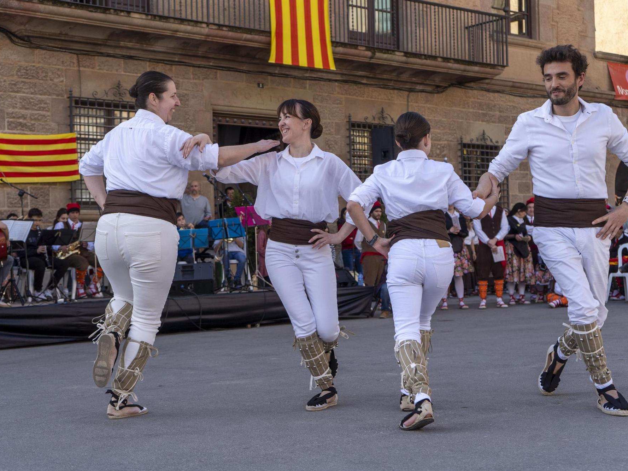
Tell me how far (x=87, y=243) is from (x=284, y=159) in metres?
9.12

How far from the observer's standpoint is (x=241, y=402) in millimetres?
5134

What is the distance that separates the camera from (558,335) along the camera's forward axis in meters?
8.55

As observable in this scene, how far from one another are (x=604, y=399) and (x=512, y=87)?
55.7 feet

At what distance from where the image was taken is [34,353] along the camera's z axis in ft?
28.6

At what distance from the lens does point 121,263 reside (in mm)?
4582

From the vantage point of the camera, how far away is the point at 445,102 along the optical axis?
1925 centimetres

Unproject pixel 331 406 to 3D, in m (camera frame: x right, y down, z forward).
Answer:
(0.10, 1.01, 4.88)

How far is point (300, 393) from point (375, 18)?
559 inches

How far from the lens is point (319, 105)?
17234mm

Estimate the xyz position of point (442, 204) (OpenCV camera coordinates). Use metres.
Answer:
(0.69, -0.16, 4.44)

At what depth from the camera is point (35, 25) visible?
44.1 ft

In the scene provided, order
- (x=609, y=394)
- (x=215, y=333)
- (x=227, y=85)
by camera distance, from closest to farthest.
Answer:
(x=609, y=394) < (x=215, y=333) < (x=227, y=85)

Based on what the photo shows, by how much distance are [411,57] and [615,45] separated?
14160 millimetres

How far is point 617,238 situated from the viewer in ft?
47.4

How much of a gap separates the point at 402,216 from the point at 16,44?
10994 millimetres

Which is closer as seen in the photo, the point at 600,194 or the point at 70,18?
the point at 600,194

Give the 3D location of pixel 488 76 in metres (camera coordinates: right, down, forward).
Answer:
(4.03, -3.67, 19.14)

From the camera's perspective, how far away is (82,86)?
1423 centimetres

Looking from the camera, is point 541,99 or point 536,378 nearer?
point 536,378

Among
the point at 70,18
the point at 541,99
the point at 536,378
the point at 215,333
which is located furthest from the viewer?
the point at 541,99

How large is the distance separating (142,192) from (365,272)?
8549mm

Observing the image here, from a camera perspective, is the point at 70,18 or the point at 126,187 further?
the point at 70,18
